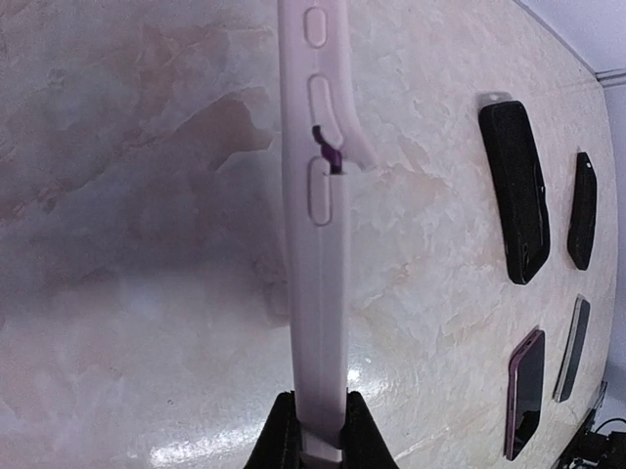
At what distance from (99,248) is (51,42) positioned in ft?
0.300

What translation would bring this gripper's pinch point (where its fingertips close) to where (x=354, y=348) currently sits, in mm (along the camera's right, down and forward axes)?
(20, 10, 83)

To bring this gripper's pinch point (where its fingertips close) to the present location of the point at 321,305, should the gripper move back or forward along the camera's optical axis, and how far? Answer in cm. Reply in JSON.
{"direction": "back", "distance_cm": 3.2}

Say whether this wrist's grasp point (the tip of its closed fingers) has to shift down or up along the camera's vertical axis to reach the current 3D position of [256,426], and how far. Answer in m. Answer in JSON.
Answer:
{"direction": "down", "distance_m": 0.043}

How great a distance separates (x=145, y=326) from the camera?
0.125 metres

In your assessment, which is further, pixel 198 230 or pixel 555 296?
pixel 555 296

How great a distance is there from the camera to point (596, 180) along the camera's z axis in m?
0.384

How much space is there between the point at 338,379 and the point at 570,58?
59.7cm

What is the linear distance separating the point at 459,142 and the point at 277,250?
0.151 meters

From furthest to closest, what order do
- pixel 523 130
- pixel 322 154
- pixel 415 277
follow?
pixel 523 130, pixel 415 277, pixel 322 154

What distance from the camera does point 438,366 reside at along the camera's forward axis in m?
0.214

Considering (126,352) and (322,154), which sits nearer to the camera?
(322,154)

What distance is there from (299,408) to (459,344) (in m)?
0.193

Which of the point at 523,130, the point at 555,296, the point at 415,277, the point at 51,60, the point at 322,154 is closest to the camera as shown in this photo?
the point at 322,154

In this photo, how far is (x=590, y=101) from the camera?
42.9 centimetres

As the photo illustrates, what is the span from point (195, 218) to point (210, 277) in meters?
0.026

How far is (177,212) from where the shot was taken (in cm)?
13.2

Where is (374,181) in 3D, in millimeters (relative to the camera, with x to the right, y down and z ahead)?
(32, -29, 181)

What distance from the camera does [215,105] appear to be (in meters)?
0.138

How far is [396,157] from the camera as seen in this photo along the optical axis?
0.189m

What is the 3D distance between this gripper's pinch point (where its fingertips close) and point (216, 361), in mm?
64

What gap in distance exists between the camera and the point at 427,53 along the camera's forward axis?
20.4 cm

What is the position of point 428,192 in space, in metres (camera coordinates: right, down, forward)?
(0.070, -0.026, 0.203)

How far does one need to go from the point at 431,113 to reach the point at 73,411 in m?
0.253

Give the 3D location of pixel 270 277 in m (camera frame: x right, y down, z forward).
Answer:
(-0.019, 0.019, 0.153)

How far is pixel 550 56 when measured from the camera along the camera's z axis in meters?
0.332

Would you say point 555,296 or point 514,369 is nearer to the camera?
point 514,369
